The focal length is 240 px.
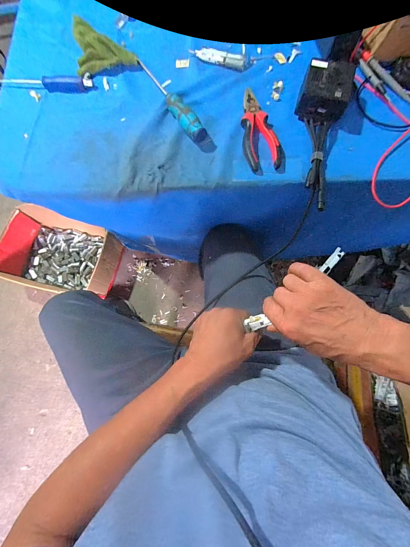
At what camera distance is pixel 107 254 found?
2.932ft

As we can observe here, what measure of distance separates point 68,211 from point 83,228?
0.663 meters

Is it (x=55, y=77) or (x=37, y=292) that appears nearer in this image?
(x=55, y=77)

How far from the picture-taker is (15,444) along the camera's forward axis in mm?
867

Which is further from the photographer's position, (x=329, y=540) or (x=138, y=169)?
(x=138, y=169)

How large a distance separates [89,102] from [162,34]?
206mm

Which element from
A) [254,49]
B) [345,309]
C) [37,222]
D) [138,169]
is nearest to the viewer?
[345,309]

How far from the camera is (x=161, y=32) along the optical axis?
0.480 meters

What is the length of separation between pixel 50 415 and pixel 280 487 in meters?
0.981

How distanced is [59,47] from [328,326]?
0.683 meters

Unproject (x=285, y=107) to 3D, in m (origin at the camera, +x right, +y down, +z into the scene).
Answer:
(0.144, -0.297, 0.436)

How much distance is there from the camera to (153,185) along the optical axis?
1.323 feet

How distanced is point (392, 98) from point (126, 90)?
1.563 ft

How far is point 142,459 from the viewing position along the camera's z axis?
0.864 feet

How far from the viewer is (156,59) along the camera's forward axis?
0.470m

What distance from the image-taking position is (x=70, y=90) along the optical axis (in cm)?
44.7

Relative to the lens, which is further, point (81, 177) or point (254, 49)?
point (254, 49)

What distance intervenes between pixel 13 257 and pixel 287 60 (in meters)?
1.062

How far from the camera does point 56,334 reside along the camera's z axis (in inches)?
19.04

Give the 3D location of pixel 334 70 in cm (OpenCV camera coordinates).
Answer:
(20.9, -32.6, 39.1)

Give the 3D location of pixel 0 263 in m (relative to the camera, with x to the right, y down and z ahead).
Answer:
(-0.750, -0.037, 0.891)

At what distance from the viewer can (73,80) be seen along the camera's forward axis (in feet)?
1.458

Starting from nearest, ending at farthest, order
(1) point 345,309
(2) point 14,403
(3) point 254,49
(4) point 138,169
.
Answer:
(1) point 345,309 < (4) point 138,169 < (3) point 254,49 < (2) point 14,403
